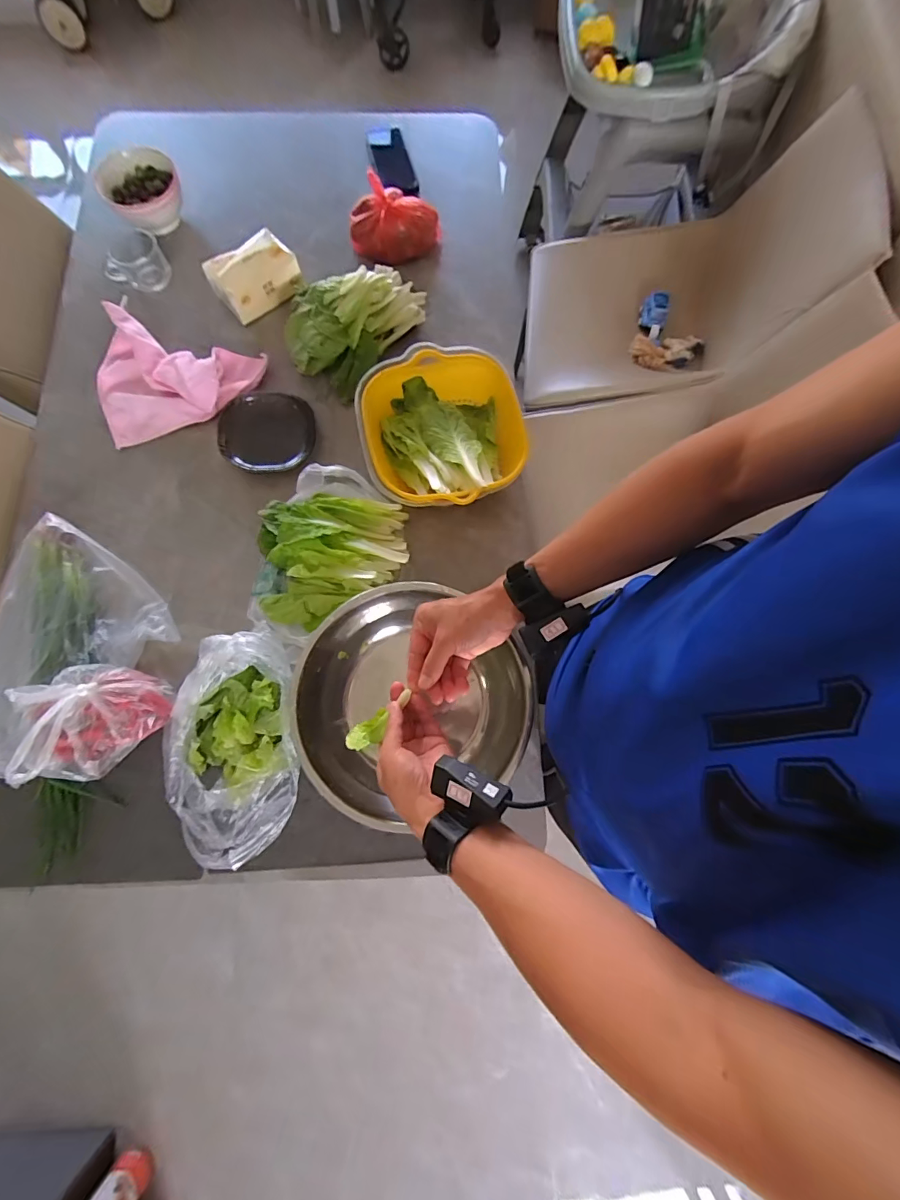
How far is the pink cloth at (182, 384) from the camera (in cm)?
74.3
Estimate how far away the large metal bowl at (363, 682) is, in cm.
62.7
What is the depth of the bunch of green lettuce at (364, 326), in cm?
75.6
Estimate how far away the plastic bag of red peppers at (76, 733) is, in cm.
60.3
